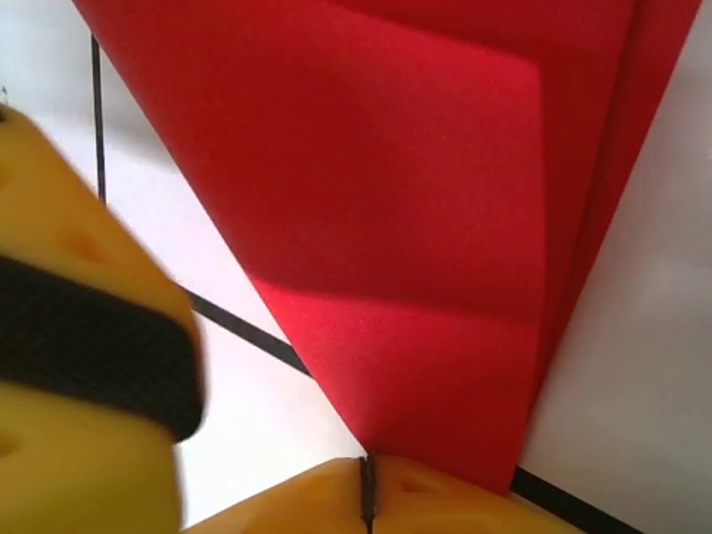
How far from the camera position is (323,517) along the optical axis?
0.071 meters

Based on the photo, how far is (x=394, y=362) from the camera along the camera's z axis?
0.081 metres

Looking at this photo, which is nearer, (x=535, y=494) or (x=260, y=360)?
(x=535, y=494)

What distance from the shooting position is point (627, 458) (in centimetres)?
6.5

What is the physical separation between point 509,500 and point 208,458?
78 millimetres

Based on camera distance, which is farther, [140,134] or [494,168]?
[140,134]

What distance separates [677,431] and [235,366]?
0.080 metres

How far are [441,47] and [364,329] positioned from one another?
3.9 cm

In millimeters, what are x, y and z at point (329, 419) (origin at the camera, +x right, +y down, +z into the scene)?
(-5, 26, 100)

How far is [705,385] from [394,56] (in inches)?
1.90

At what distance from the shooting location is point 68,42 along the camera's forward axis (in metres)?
0.141

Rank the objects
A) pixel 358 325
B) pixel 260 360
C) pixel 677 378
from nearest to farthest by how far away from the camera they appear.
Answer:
pixel 677 378 < pixel 358 325 < pixel 260 360

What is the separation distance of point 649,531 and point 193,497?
0.106 metres

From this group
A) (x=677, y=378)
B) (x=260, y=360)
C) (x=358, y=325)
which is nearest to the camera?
(x=677, y=378)

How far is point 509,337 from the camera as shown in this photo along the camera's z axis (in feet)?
0.226

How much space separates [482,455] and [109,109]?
0.110 meters

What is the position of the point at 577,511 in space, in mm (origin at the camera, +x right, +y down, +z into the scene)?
(27, 30, 71)

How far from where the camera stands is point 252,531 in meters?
0.069

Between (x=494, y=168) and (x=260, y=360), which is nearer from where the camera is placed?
(x=494, y=168)

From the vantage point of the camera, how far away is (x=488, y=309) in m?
0.069

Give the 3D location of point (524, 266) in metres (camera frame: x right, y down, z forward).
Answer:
(0.019, 0.000, 0.065)

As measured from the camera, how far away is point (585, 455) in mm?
69

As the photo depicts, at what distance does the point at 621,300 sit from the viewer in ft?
0.207
